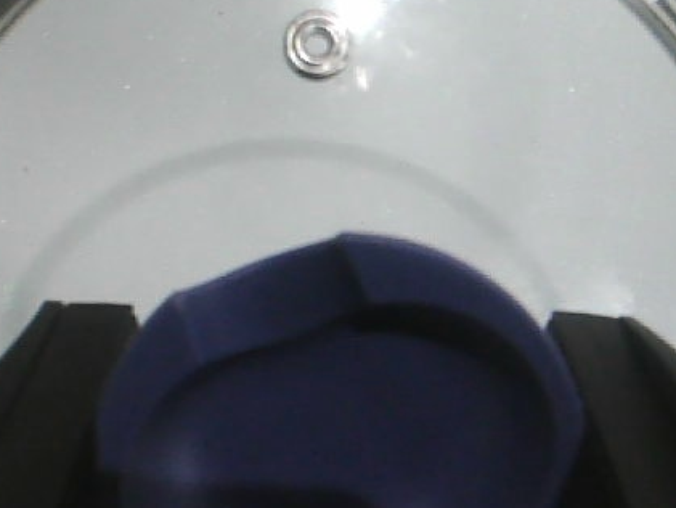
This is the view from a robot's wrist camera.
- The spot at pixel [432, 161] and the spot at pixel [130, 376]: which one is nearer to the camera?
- The spot at pixel [130, 376] is nearer the lens.
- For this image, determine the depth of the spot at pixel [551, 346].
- I'd say 0.084 metres.
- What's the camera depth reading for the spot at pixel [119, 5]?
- Looks like 0.211 metres.
